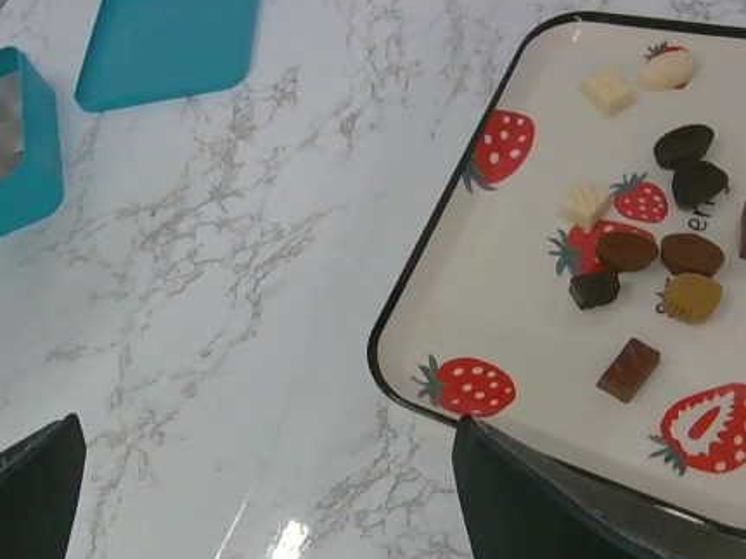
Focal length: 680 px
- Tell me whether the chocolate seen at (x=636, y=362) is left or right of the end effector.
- Right, no doubt.
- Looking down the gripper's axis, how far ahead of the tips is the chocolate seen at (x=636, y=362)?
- 16.7 cm or so.
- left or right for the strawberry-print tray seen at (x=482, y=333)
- Right!
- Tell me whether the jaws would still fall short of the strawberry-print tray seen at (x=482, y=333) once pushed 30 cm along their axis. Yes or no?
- no
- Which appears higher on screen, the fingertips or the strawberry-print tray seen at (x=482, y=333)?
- In the frame, the strawberry-print tray seen at (x=482, y=333) appears higher than the fingertips.
